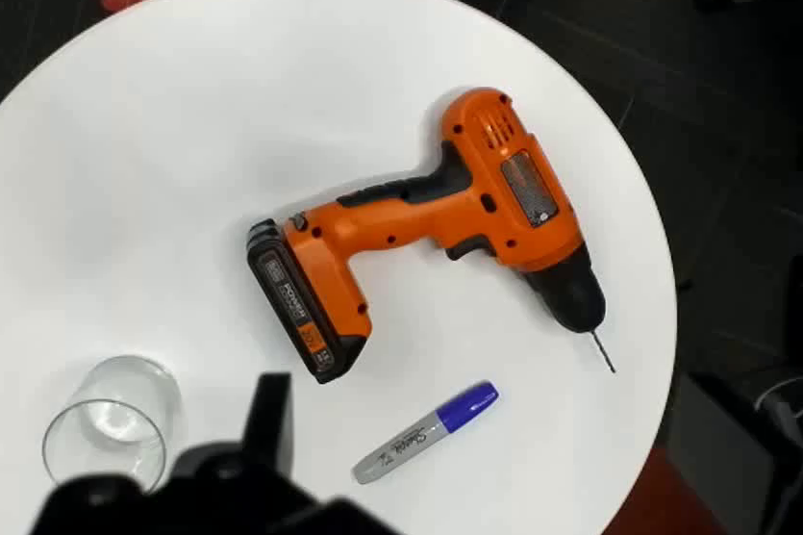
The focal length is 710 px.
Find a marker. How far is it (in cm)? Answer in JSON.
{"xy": [424, 434], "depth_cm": 56.7}
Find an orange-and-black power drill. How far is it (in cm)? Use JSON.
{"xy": [419, 212], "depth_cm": 48.6}
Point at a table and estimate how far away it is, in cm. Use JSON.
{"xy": [43, 221], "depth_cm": 51.0}
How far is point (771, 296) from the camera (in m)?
1.469
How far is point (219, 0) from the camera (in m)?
0.475
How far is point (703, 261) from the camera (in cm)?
142.7
